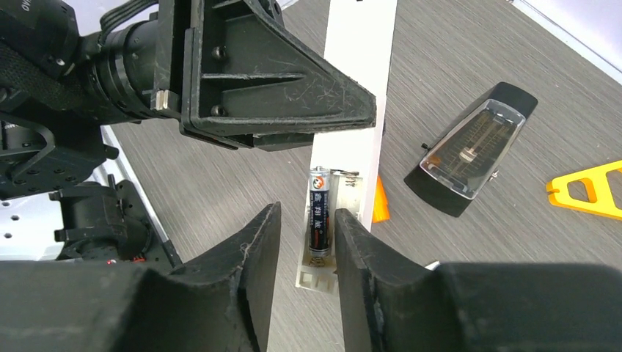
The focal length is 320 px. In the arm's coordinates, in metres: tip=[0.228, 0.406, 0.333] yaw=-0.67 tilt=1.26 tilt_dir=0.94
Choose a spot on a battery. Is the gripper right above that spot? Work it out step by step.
Battery: pixel (320, 174)
Where the gripper would land: (306, 212)
Error right in the picture: about 0.008 m
Error up in the picture: about 0.016 m
Picture right, in the arm's axes = (cos(yaw), sin(yaw)) = (cos(-0.67), sin(-0.67)) = (0.784, -0.621)
Picture up, in the arm's axes = (-sin(yaw), cos(yaw)) = (0.621, 0.784)
Move = error right * picture right + error up * picture up = 0.008 * (0.784, -0.621) + 0.016 * (0.621, 0.784) = (0.016, 0.008) m
Goal = tip + move = (0.228, 0.406) + (0.016, 0.008) = (0.244, 0.414) m
Distance to move = sqrt(0.016^2 + 0.008^2) = 0.018 m
Lined up (within 0.02 m)? 0.018 < 0.02, so yes
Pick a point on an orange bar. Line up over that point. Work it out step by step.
Orange bar: pixel (381, 215)
Where the gripper would land: (306, 212)
Error right in the picture: about 0.065 m
Error up in the picture: about 0.072 m
Picture right, in the arm's axes = (cos(yaw), sin(yaw)) = (cos(-0.67), sin(-0.67)) = (0.784, -0.621)
Picture up, in the arm's axes = (-sin(yaw), cos(yaw)) = (0.621, 0.784)
Move = error right * picture right + error up * picture up = 0.065 * (0.784, -0.621) + 0.072 * (0.621, 0.784) = (0.096, 0.016) m
Goal = tip + move = (0.228, 0.406) + (0.096, 0.016) = (0.324, 0.422) m
Distance to move = sqrt(0.096^2 + 0.016^2) = 0.097 m
Lined up before the move (within 0.02 m)? 0.097 >= 0.02, so no
